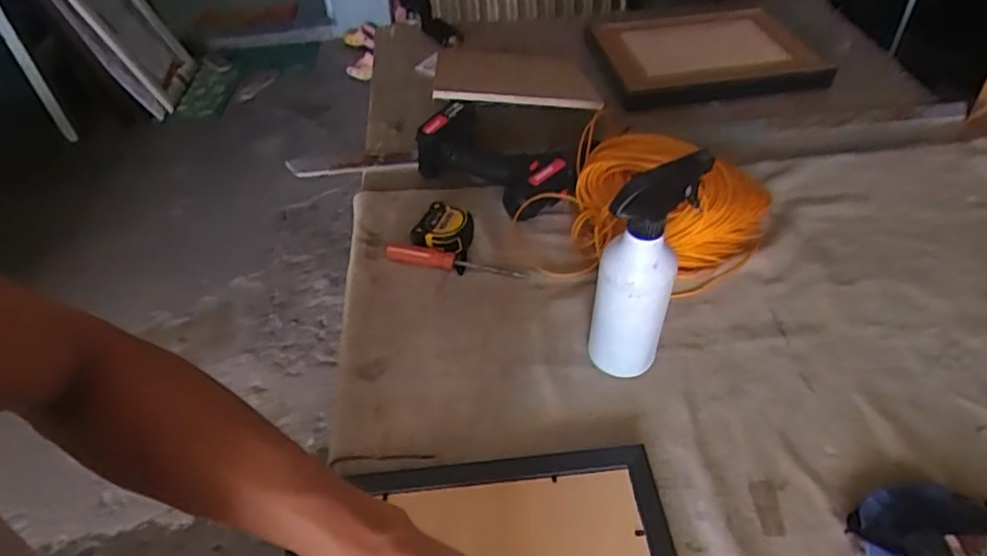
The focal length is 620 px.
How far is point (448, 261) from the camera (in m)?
0.752
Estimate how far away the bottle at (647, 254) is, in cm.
56.9
